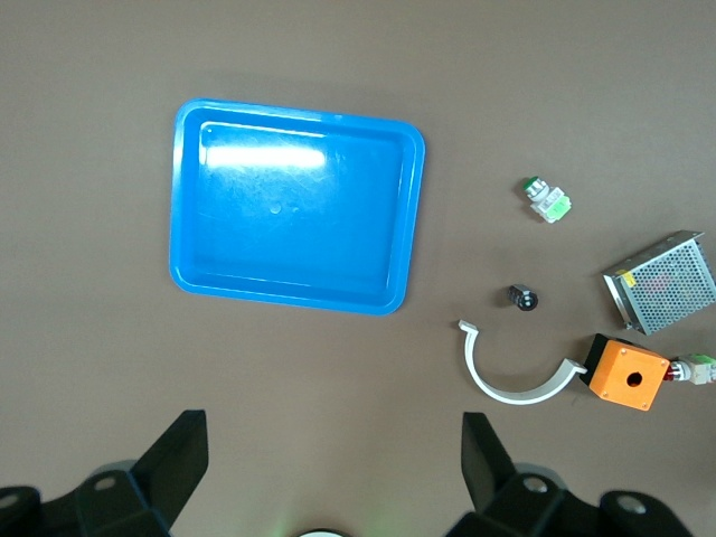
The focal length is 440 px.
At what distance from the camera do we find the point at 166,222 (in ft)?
2.04

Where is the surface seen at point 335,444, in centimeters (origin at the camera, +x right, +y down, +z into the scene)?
(-4.2, 27.1, 68.5)

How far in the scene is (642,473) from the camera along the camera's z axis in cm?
68.5

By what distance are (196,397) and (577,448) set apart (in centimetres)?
60.5

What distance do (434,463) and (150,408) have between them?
1.503 feet

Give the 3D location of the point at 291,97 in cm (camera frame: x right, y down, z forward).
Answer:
(-9.5, -23.8, 58.6)

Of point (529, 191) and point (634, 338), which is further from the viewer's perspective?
point (634, 338)

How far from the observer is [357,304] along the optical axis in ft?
2.01

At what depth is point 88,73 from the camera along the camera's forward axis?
0.58 meters

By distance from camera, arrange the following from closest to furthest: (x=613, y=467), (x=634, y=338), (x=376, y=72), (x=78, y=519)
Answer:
(x=78, y=519)
(x=376, y=72)
(x=634, y=338)
(x=613, y=467)

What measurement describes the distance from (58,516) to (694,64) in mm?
768

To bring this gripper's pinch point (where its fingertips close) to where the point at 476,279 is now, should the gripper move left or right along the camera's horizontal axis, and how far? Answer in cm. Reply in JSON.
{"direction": "right", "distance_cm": 17.6}

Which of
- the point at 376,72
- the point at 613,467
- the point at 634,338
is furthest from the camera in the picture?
the point at 613,467

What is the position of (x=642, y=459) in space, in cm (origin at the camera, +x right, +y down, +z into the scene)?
(44.5, 29.5, 68.1)

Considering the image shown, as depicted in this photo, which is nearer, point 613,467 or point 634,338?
point 634,338

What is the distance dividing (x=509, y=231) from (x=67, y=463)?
0.79 meters

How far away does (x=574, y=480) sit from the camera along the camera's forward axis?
690 mm

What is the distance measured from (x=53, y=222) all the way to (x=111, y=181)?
0.11 m

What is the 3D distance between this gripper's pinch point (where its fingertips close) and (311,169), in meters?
0.49

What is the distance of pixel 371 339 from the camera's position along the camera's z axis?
25.59 inches

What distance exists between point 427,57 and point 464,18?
0.221 ft

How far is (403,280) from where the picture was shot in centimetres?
60.7

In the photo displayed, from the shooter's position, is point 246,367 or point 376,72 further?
point 246,367

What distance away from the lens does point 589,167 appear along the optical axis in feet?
1.96

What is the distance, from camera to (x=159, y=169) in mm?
607

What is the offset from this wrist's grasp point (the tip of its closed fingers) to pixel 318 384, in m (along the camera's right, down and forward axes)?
(-0.056, 0.108, 0.501)

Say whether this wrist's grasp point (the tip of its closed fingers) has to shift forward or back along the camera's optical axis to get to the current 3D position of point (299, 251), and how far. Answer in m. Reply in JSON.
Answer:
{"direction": "forward", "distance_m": 0.461}
